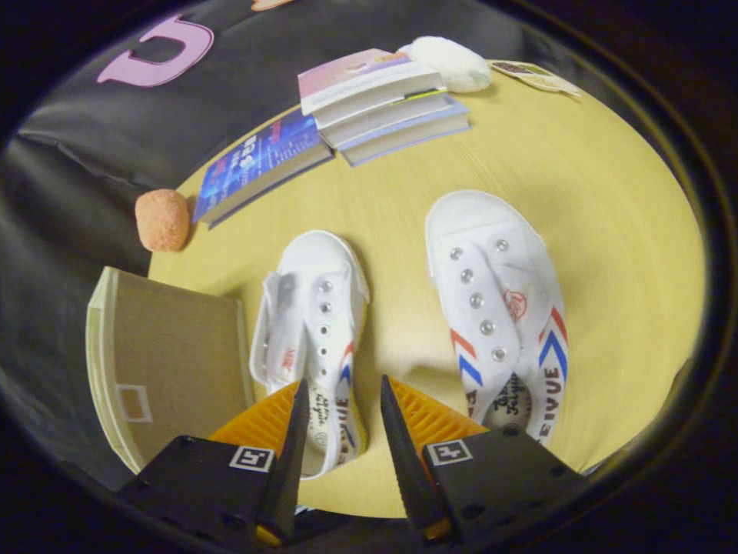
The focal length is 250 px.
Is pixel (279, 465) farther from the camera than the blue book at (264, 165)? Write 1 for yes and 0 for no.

0

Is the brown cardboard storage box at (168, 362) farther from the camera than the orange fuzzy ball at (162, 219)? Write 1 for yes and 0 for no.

0

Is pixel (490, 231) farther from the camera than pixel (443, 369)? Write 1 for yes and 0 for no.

0

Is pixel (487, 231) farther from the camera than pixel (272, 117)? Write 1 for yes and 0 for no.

0

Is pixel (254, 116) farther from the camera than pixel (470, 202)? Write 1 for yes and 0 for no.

1

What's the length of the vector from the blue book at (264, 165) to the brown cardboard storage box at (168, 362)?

30.9 centimeters

